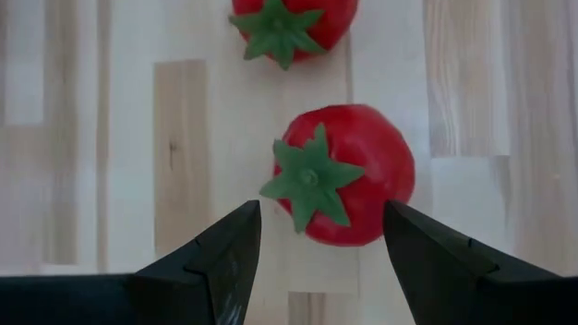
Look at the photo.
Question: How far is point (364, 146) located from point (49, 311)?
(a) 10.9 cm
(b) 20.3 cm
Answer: a

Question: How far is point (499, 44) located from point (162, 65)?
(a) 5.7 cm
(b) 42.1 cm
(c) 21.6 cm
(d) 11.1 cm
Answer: c

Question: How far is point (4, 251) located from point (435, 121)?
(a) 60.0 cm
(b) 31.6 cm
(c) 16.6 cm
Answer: b

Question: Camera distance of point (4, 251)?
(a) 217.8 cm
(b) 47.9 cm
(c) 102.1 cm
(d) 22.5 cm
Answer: d

